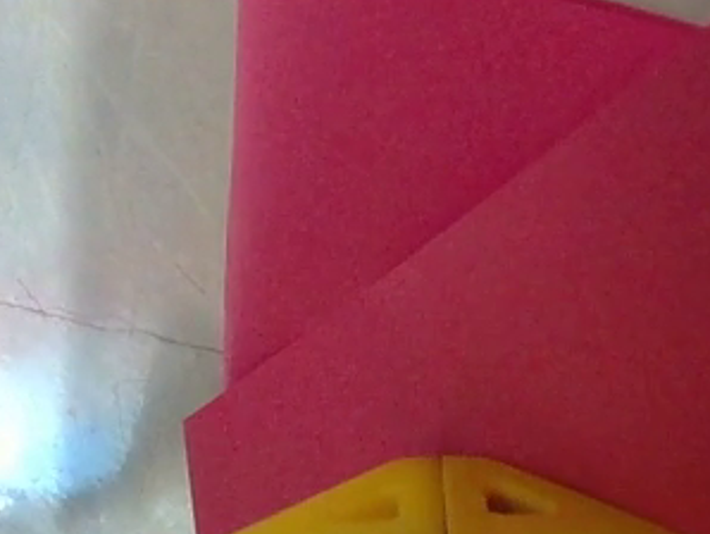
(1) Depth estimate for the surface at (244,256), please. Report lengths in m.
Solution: Its depth is about 0.106 m.
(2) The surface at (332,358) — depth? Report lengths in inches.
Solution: 3.9 in, roughly.
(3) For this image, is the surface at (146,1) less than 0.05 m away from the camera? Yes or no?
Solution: No
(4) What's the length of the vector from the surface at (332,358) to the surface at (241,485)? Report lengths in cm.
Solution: 2.8 cm or so.
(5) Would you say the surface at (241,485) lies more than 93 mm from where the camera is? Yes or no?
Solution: Yes
